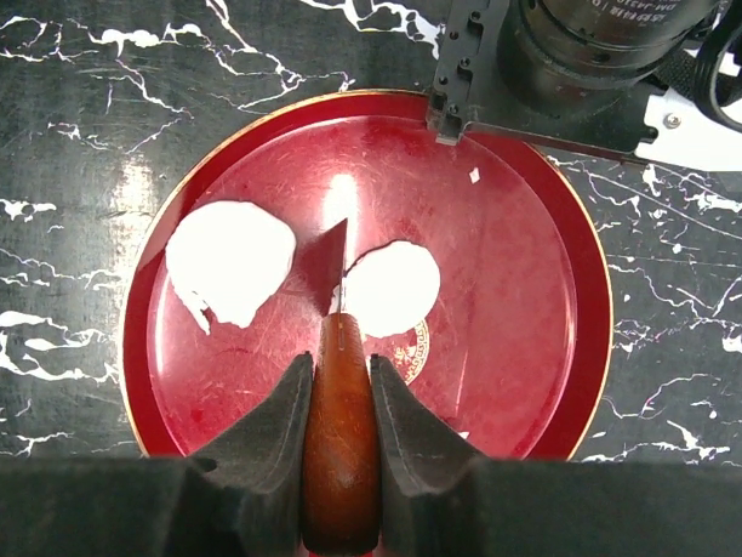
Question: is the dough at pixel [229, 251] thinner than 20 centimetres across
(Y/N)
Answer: Y

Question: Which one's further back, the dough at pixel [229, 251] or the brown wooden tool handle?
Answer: The dough

